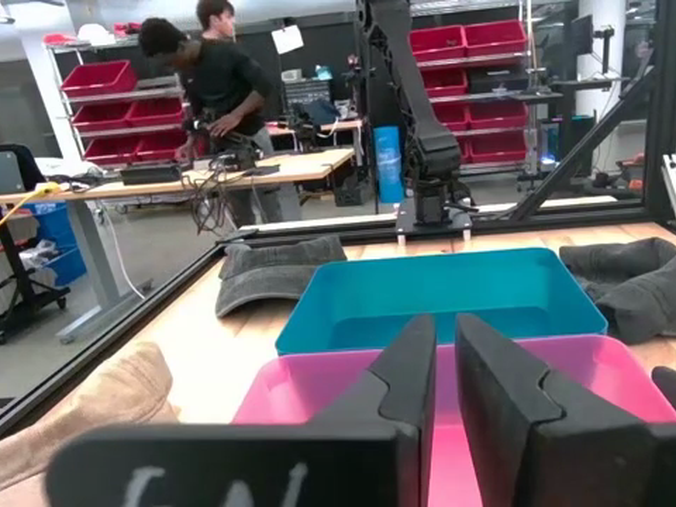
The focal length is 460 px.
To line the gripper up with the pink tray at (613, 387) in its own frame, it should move 14 cm right and 15 cm down.
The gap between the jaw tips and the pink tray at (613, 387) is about 27 cm.
